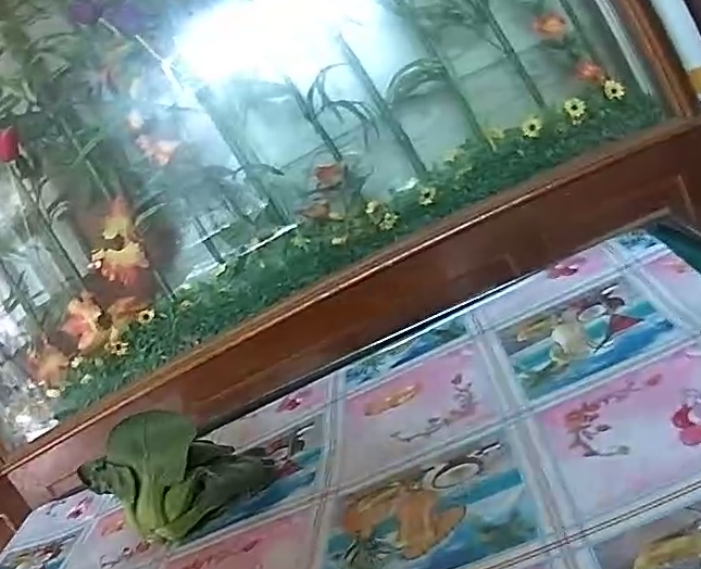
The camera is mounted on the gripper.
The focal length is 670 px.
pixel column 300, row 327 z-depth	1.34 m
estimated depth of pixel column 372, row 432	0.51 m
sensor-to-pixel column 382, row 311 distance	1.33 m
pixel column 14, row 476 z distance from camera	1.43 m
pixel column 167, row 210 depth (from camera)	1.40 m
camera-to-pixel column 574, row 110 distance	1.32 m
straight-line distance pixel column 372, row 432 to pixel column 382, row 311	0.83 m
